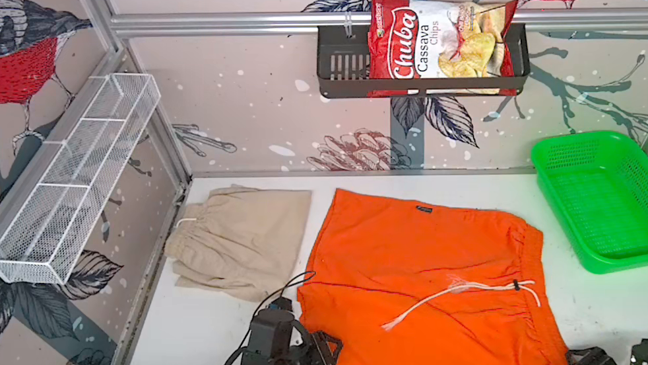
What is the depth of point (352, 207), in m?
1.153
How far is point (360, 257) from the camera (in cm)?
106.6
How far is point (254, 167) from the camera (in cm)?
126.5
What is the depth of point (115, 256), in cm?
98.6
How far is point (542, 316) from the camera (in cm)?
96.1
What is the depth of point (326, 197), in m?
1.172
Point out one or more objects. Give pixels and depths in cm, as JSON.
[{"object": "green plastic basket", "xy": [596, 186], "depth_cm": 121.0}]
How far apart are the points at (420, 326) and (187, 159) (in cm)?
74.7
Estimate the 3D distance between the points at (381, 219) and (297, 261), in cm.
21.8
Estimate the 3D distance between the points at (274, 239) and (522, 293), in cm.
55.5
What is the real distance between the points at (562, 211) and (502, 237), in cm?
13.9
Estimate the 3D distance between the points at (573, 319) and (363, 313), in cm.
42.7
